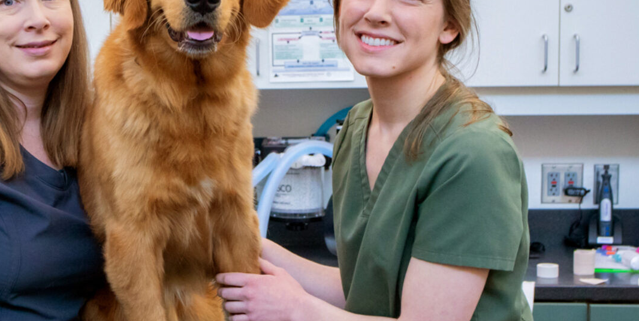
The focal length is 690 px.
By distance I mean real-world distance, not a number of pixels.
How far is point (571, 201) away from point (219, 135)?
224 centimetres

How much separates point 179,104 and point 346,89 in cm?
185

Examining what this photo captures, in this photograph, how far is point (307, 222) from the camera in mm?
2778

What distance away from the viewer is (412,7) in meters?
1.08

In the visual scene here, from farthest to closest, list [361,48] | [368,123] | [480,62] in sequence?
[480,62] → [368,123] → [361,48]

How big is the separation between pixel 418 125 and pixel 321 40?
1576mm

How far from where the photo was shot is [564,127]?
3.14 m

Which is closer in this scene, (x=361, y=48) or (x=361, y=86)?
(x=361, y=48)

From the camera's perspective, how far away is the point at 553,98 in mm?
2742

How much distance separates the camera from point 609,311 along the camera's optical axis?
2.36 m

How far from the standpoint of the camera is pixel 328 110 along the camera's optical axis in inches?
121

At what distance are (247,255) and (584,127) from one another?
2.21 m

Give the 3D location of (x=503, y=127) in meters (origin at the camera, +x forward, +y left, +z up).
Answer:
(1.11, -0.28, 0.05)

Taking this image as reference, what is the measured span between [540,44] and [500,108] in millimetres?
269

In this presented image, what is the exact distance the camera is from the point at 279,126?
306 cm

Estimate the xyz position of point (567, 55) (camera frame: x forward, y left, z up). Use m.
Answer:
(2.66, -0.89, 0.38)

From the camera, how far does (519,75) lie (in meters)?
2.66

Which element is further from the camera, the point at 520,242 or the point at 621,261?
the point at 621,261

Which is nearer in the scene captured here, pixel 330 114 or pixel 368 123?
pixel 368 123

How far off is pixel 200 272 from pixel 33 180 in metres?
0.42

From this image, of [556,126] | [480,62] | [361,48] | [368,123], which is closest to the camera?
[361,48]

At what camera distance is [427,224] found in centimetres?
104

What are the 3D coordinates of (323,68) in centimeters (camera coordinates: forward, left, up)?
(263, -1, 35)
